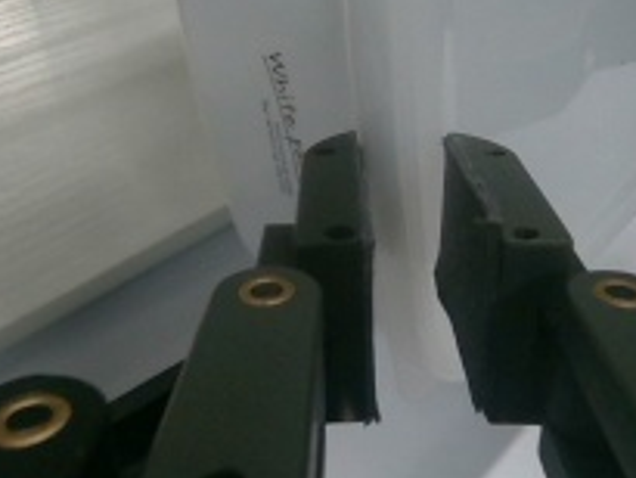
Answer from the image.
If I'm looking through this camera, how far away is point 228,82? Reply in plain English. -> Its depth is about 15.2 centimeters.
camera to point 110,41 distance pls
Reply in plain English. -> About 26.2 centimeters from the camera.
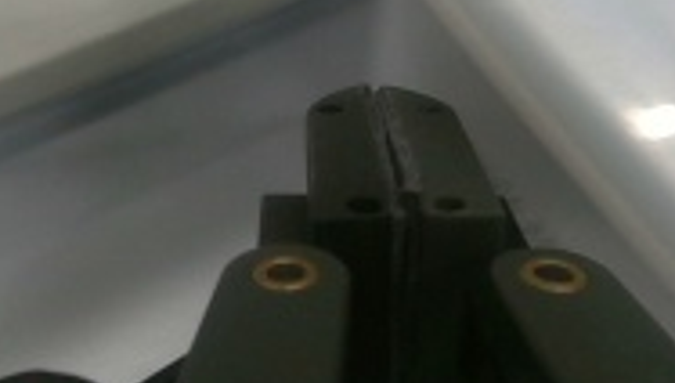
If I'm looking through this camera, how far away is point 110,45? Reply in plain English. -> Its depth is about 13.6 centimeters.
camera to point 276,135 distance pls
Reply in plain English. -> About 14.5 centimeters from the camera.
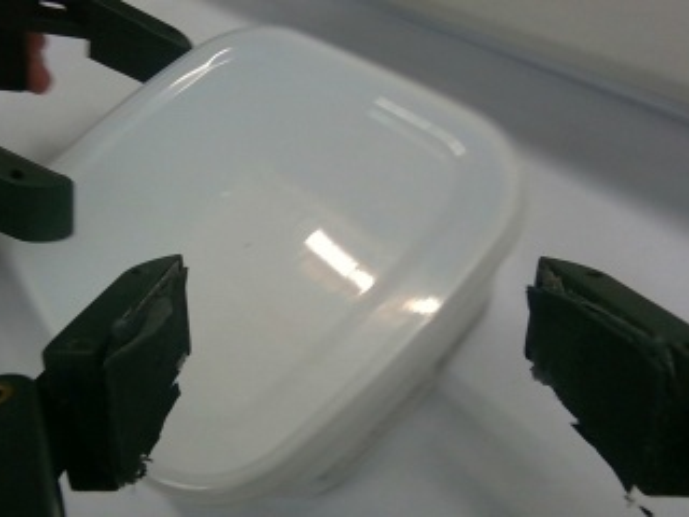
If I'm looking through this camera, how far away is point 446,31? Reply in plain English. -> Its depth is about 23.2 centimeters.
camera to point 597,162 distance pls
Reply in plain English. -> About 18.2 centimeters from the camera.
